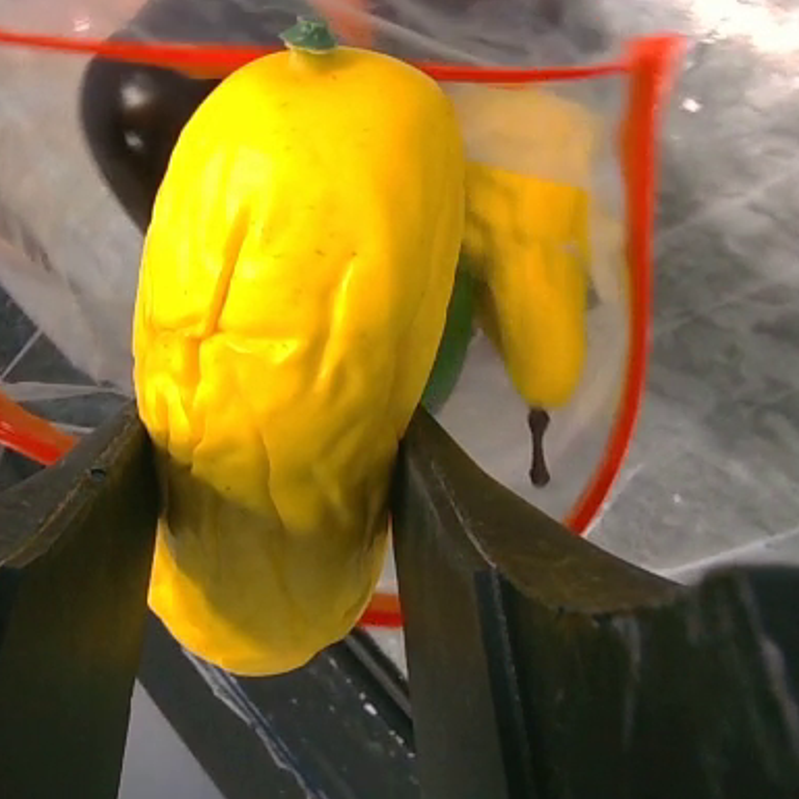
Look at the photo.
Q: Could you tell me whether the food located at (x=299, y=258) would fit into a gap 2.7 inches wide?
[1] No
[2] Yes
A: 2
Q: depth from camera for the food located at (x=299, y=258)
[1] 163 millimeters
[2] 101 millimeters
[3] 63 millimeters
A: 2
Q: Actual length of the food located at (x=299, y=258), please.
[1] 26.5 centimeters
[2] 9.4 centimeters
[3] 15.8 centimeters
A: 2
